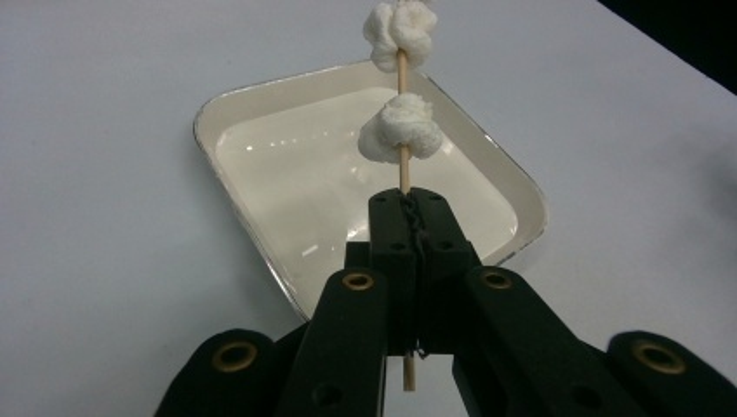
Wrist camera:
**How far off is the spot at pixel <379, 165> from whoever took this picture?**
21.7 cm

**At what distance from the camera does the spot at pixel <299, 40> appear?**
27.1 cm

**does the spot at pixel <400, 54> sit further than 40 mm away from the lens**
yep

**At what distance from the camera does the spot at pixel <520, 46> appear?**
33.9 cm

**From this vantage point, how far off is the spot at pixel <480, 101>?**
27.7 cm

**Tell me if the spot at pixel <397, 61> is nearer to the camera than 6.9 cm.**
nope

